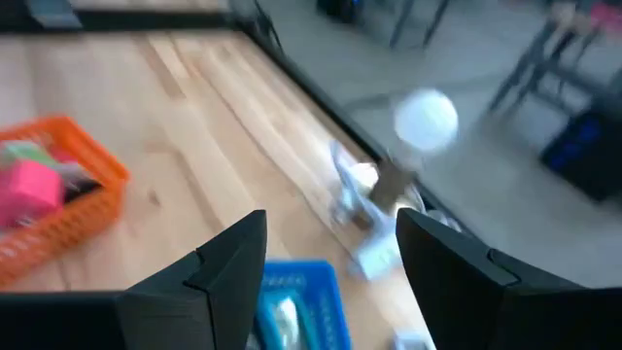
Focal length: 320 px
### The gripper should line up with the orange tray at <33, 244>. Does that mean moving down or up in the image?
down

### In the camera image, which side of the gripper is the blue basket at <307, 277> on: left or right?
left

### Going by the photo, to move the orange tray at <33, 244> to where the blue basket at <307, 277> is, would you go right or left?
right

